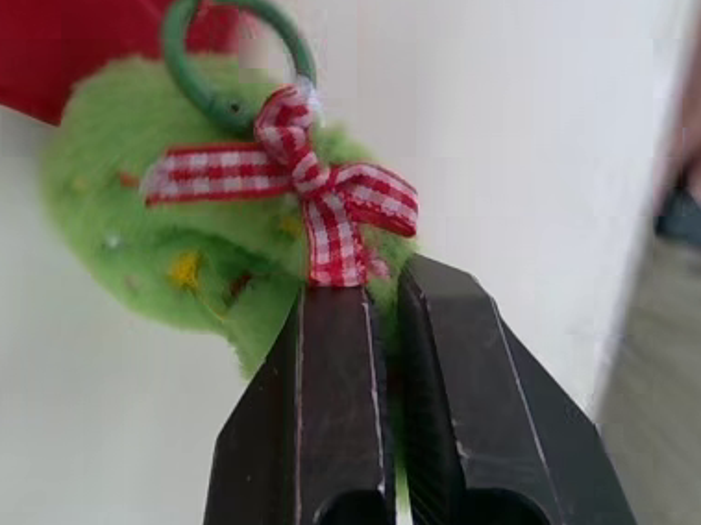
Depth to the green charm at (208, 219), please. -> 9.6 cm.
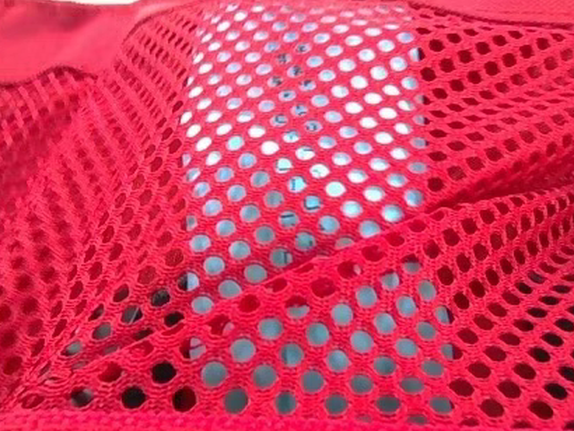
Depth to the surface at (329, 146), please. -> 9.3 cm.
